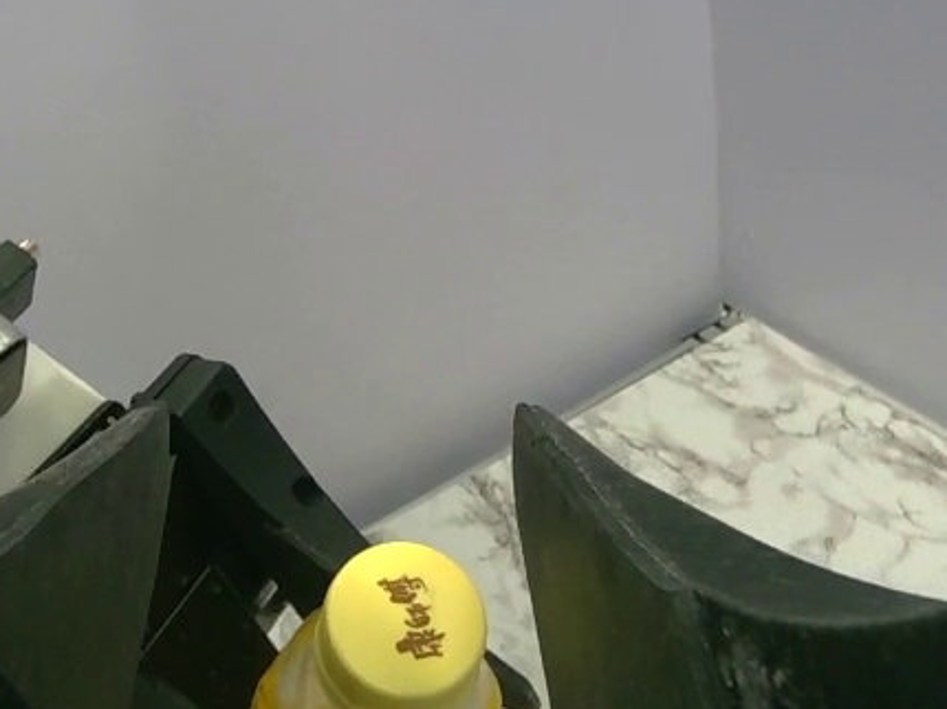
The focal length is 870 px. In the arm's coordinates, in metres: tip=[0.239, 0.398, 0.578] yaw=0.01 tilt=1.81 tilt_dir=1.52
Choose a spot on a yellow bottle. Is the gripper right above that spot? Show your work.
Yellow bottle: pixel (377, 705)
Going straight down, the gripper lands at: (376, 531)
Offset right in the image ≈ -0.003 m
Offset up in the image ≈ -0.028 m
Image right, in the arm's axes = (cos(yaw), sin(yaw)) = (cos(0.01), sin(0.01)) = (1.000, 0.010)
Image up, in the arm's axes = (-sin(yaw), cos(yaw)) = (-0.010, 1.000)
Move = offset right × image right + offset up × image up = -0.003 × (1.000, 0.010) + (-0.028) × (-0.010, 1.000) = (-0.003, -0.028) m
Goal = tip + move = (0.239, 0.398) + (-0.003, -0.028) = (0.236, 0.370) m
Distance to move = √((-0.003)² + (-0.028)²) = 0.028 m
Lined up (within 0.02 m)? 0.028 ≥ 0.02, so no
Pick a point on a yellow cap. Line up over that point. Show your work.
Yellow cap: pixel (401, 628)
Going straight down, the gripper lands at: (376, 531)
Offset right in the image ≈ 0.003 m
Offset up in the image ≈ -0.019 m
Image right, in the arm's axes = (cos(yaw), sin(yaw)) = (cos(0.01), sin(0.01)) = (1.000, 0.010)
Image up, in the arm's axes = (-sin(yaw), cos(yaw)) = (-0.010, 1.000)
Move = offset right × image right + offset up × image up = 0.003 × (1.000, 0.010) + (-0.019) × (-0.010, 1.000) = (0.003, -0.019) m
Goal = tip + move = (0.239, 0.398) + (0.003, -0.019) = (0.242, 0.379) m
Distance to move = √(0.003² + (-0.019)²) = 0.019 m
Lined up already (within 0.02 m)? 0.019 < 0.02, so yes
